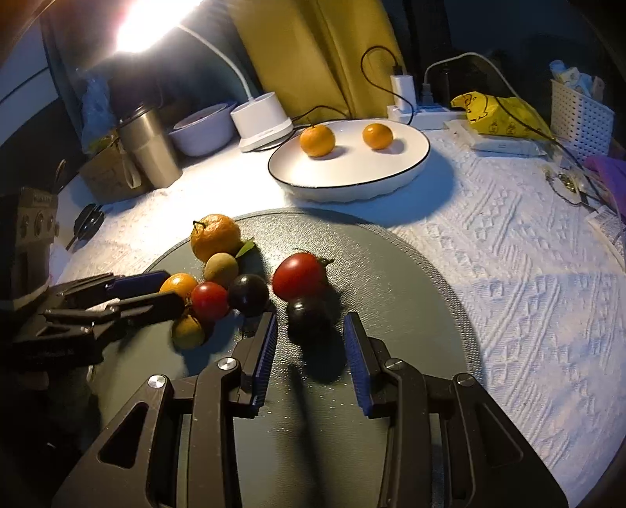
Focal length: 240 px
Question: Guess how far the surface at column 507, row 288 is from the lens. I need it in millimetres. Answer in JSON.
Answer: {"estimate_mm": 117}

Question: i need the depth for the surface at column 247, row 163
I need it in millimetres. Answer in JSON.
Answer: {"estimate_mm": 345}

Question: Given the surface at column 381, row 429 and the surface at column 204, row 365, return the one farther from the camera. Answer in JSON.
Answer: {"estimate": "surface at column 204, row 365"}

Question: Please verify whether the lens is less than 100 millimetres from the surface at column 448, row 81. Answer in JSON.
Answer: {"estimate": false}

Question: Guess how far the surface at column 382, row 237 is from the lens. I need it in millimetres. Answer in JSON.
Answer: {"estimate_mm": 174}

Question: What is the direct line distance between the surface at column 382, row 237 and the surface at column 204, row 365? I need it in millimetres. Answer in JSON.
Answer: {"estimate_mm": 155}

